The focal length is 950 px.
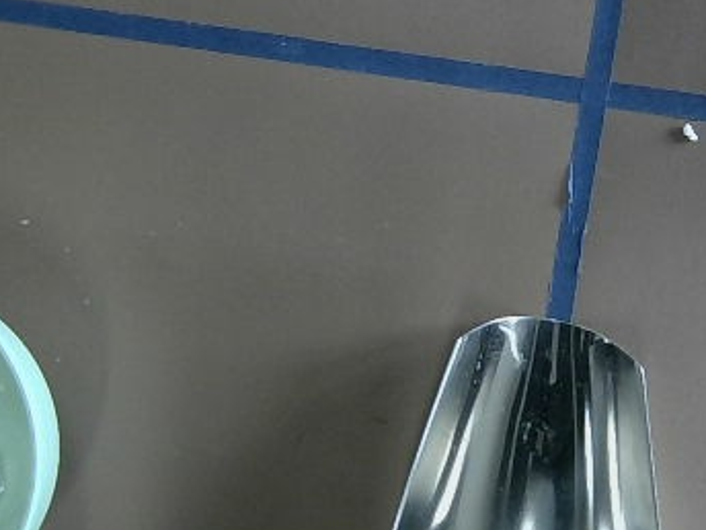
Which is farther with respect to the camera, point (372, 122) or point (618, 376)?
point (372, 122)

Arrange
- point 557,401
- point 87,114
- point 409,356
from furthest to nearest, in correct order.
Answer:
point 87,114, point 409,356, point 557,401

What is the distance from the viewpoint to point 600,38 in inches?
14.51

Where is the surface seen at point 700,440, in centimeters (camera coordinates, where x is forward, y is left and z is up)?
(35.3, -13.5, -6.8)

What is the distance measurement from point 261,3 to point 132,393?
0.535ft

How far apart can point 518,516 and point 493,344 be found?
0.065m

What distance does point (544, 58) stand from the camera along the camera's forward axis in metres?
0.371

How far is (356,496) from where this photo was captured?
37.1 cm

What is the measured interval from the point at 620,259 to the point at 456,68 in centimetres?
9.9

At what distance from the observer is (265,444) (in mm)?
377

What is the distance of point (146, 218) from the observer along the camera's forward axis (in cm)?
39.0

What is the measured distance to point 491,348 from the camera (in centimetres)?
35.6

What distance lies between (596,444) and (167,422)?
169 millimetres

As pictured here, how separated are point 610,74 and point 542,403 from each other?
131 millimetres

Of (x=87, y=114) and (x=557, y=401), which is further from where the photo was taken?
(x=87, y=114)

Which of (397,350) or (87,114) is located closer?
(397,350)

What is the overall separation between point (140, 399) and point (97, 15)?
0.154m

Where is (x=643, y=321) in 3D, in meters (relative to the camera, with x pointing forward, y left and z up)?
(0.359, -0.113, -0.022)

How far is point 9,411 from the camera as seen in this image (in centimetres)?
38.5

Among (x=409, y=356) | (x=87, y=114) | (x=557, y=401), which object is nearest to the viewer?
(x=557, y=401)

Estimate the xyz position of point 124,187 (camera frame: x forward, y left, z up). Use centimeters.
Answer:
(39.2, 9.0, 3.0)

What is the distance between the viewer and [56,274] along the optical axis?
394 mm

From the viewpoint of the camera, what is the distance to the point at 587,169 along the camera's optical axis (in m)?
0.366
